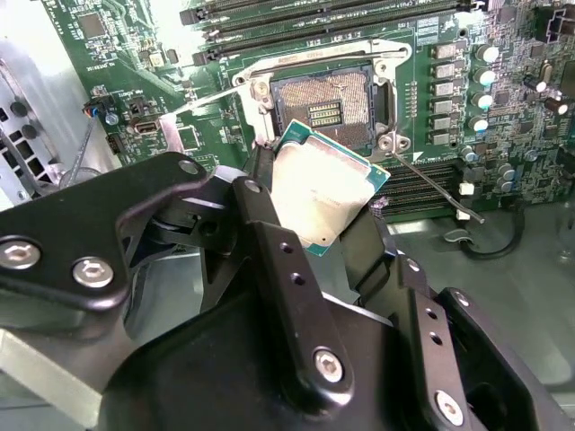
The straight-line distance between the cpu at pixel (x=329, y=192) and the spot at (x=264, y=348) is 89 millimeters.
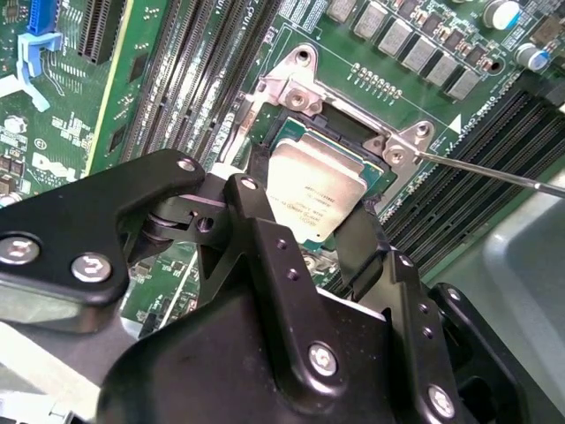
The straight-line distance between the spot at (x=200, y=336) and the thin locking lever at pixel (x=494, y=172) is 99 millimeters.
